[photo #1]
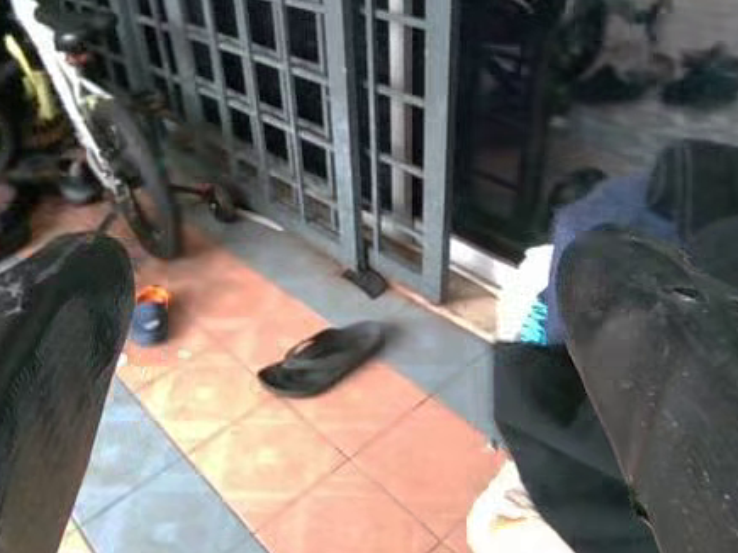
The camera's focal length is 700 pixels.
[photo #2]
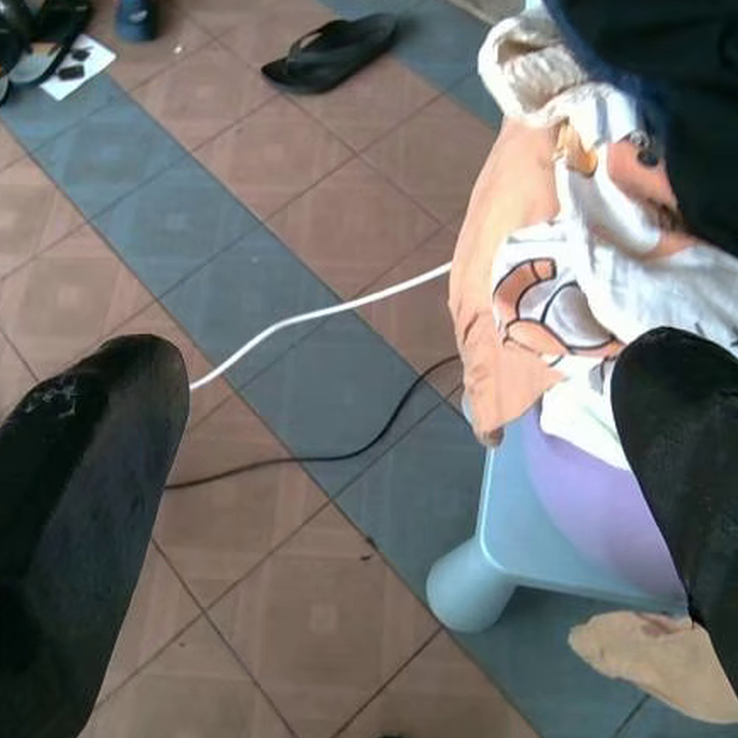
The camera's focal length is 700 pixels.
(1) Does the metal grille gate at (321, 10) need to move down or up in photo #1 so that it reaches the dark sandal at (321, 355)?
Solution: down
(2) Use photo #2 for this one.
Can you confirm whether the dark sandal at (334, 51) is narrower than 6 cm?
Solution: no
